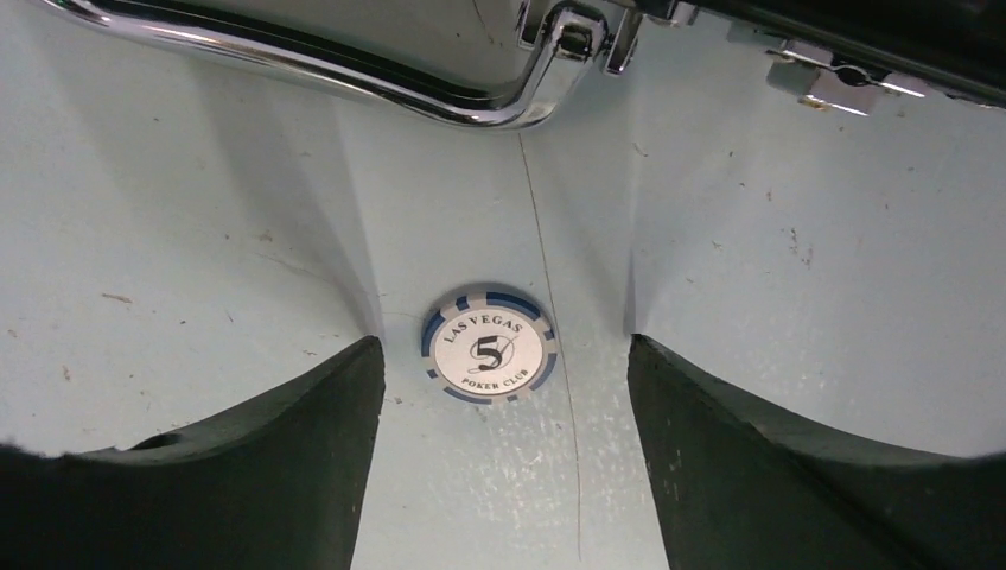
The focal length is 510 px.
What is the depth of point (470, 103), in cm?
10.9
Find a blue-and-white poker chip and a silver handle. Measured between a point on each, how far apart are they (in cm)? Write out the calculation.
Blue-and-white poker chip: pixel (490, 350), depth ≈ 15.3 cm
Silver handle: pixel (267, 48), depth ≈ 10.3 cm
Offset across the image ≈ 8.0 cm
Depth offset = 15.3 - 10.3 = 5.0 cm
Straight-line distance = sqrt(offset across the image^2 + depth offset^2) = sqrt(8.0^2 + 5.0^2) = 9.4 cm
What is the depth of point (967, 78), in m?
0.081
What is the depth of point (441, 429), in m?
0.171
